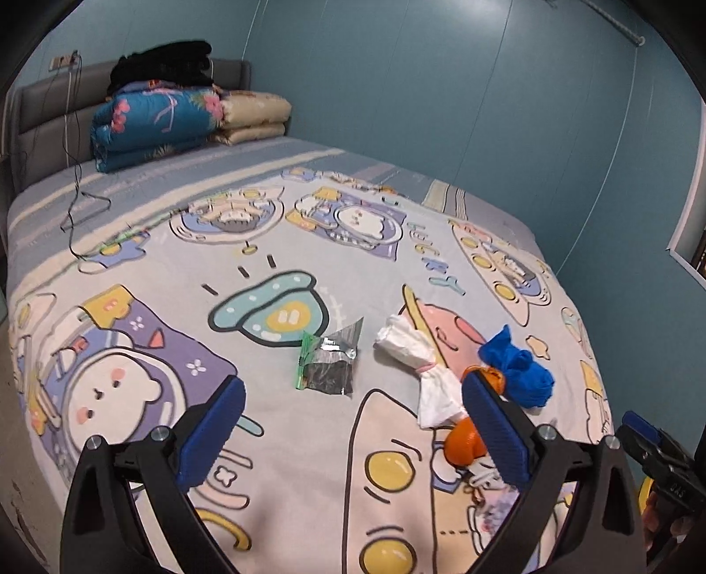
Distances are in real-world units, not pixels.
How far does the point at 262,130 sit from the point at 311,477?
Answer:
Best guess: 176.7 cm.
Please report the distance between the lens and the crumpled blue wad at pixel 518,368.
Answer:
29.3 cm, roughly.
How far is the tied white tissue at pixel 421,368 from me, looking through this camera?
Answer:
Roughly 29.8 cm from the viewpoint.
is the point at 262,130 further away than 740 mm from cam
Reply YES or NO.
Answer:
YES
